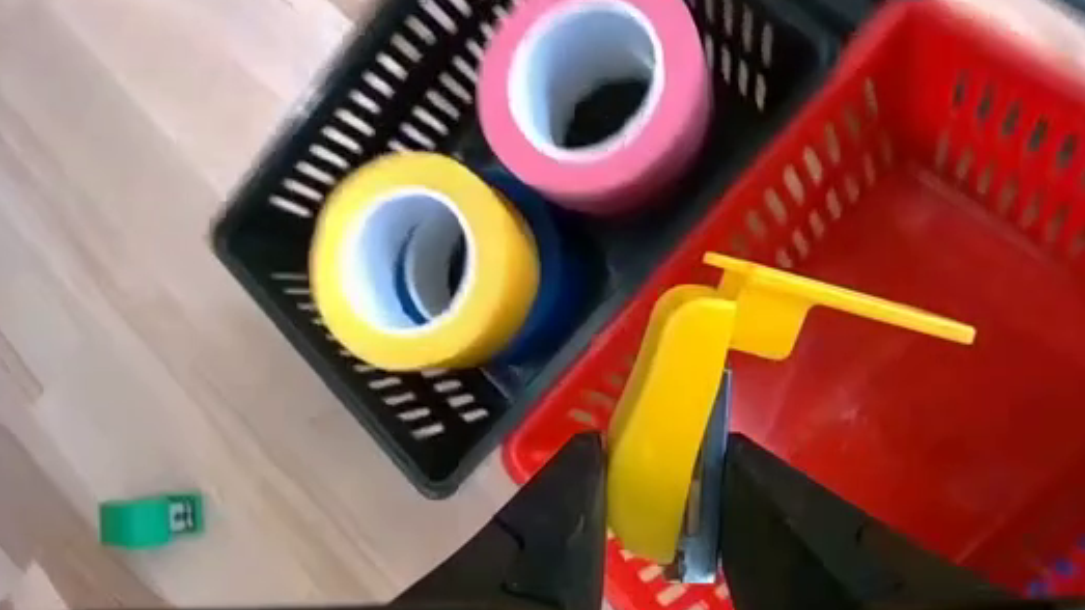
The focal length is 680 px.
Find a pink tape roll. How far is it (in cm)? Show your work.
Position in the image: (598, 30)
Edge pixels: (480, 91), (710, 91)
Size in pixels = 710 − 480 = 230 px
True size ≈ 6.2 cm
Depth = focal length × true size / size in pixels = 680 × 6.2 / 230 = 18.3 cm
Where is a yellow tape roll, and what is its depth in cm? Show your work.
Position in the image: (409, 198)
Edge pixels: (310, 262), (538, 262)
Size in pixels = 538 − 310 = 228 px
True size ≈ 6.6 cm
Depth = focal length × true size / size in pixels = 680 × 6.6 / 228 = 19.7 cm
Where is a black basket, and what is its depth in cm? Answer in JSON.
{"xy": [395, 94], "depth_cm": 20.8}
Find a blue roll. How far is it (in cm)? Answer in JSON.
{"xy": [561, 291], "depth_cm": 20.1}
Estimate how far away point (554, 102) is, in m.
0.199
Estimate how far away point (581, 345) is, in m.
0.169
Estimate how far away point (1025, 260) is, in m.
0.182
